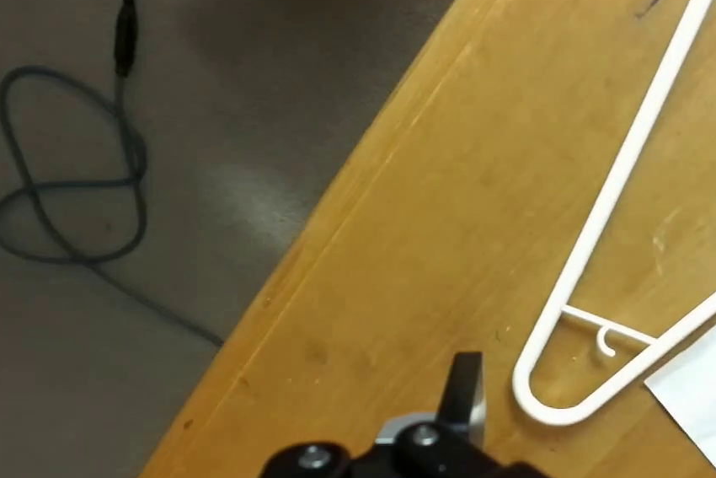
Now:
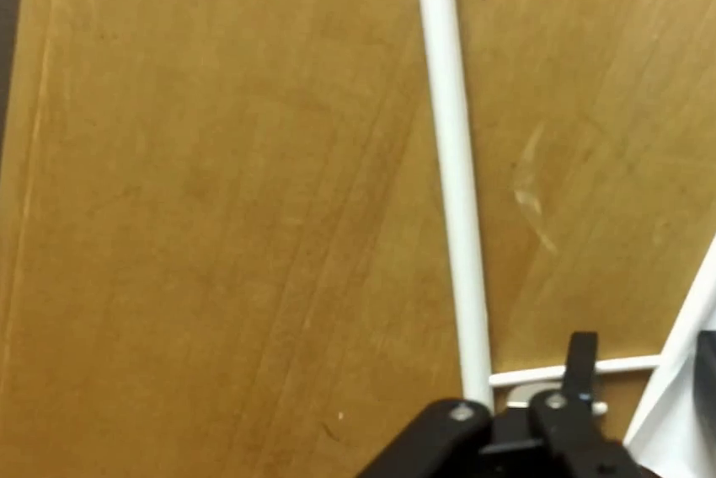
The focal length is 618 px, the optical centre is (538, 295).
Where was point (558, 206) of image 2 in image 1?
[673, 251]
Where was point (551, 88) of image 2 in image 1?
[693, 190]
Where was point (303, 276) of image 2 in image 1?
[522, 245]
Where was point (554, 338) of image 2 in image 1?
[642, 321]
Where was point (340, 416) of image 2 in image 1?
[507, 328]
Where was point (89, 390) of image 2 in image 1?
[372, 270]
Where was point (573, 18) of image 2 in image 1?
out of view
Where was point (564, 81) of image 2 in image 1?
[701, 188]
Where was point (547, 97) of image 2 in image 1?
[690, 193]
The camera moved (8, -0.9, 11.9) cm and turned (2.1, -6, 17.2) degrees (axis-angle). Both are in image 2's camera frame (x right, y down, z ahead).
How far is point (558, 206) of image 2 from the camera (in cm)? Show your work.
Match in image 1: (673, 251)
Lens distortion: small
Corrected for the turn = (673, 251) rotated by (-2.1, 6, -17.2) degrees = (725, 224)
Disparity in x = 725 - 558 = 167 px
Pixels from centre = 725 - 538 = 187 px
Depth = (focal length × move right - pixels from centre × move ahead) / disparity = (618 × 8 - 187 × 11.9) / 167 = (4944 - 2225.3) / 167 = 2718.7 / 167 = 16.3 cm
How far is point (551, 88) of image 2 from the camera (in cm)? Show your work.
Match in image 1: (693, 190)
Lens distortion: small
Corrected for the turn = (693, 190) rotated by (-2.1, 6, -17.2) degrees = (726, 158)
Disparity in x = 726 - 551 = 175 px
Pixels from centre = 726 - 538 = 188 px
Depth = (focal length × move right - pixels from centre × move ahead) / disparity = (618 × 8 - 188 × 11.9) / 175 = (4944 - 2237.2) / 175 = 2706.8 / 175 = 15.5 cm
